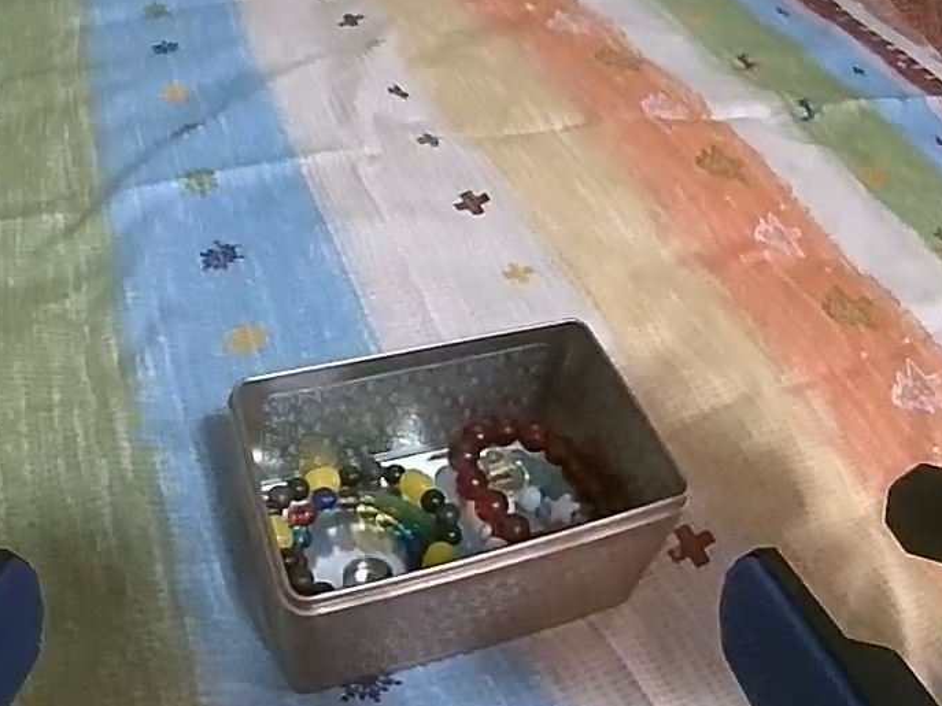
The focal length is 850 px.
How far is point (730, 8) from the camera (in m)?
0.714
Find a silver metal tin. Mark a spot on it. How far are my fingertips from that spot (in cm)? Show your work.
Where the fingertips would meet: pixel (378, 546), depth: about 13.1 cm
Silver metal tin: pixel (406, 402), depth: about 32.6 cm
Forward = object depth - fingertip depth = 32.6 - 13.1 = 19.5 cm
Right of the fingertips: about 1.1 cm
Down from the fingertips: about -0.6 cm
Straight-line distance = sqrt(forward^2 + right^2 + down^2) = sqrt(19.5^2 + 1.1^2 + (-0.6)^2) = 19.5 cm
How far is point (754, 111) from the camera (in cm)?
57.6
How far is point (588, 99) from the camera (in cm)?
55.5
